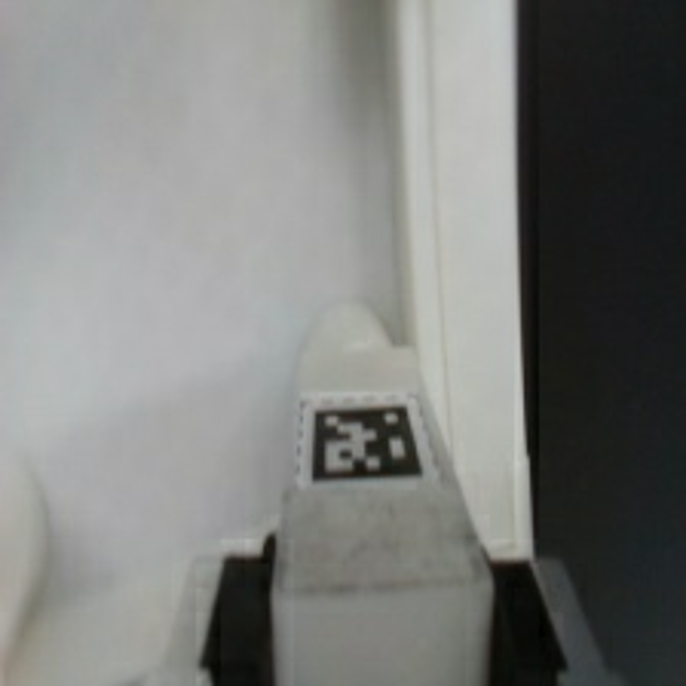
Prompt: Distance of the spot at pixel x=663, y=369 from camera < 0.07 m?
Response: No.

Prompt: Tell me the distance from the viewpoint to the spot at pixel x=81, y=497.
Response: 0.153 m.

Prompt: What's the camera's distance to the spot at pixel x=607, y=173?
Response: 0.153 m.

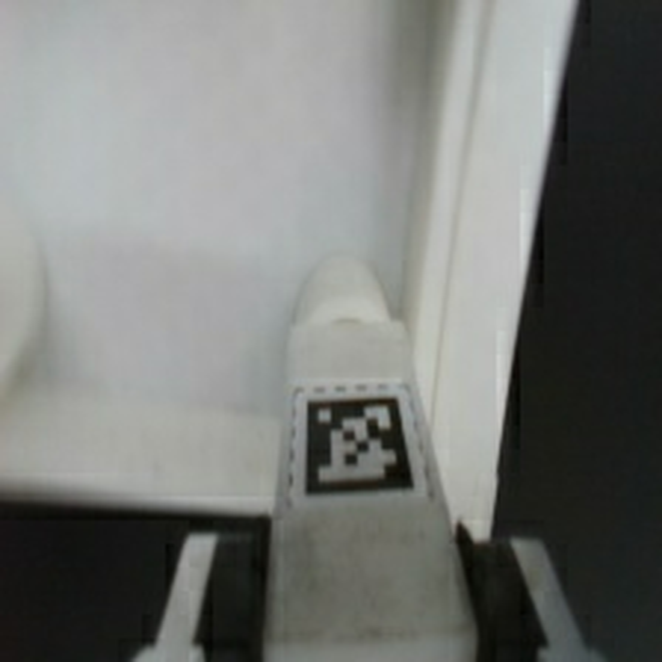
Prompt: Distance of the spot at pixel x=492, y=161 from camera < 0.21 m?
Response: Yes.

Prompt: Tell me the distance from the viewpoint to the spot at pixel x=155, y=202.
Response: 0.147 m.

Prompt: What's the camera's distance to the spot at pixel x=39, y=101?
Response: 0.141 m.

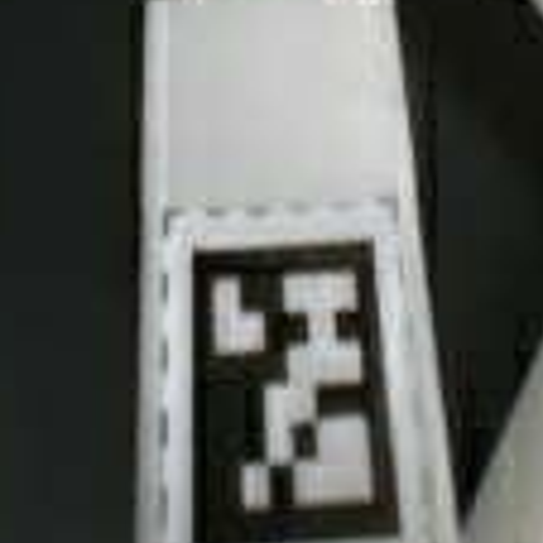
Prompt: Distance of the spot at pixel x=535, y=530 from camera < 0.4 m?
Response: Yes.

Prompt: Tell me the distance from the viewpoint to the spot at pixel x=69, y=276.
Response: 0.188 m.

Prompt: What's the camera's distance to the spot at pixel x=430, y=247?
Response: 0.203 m.

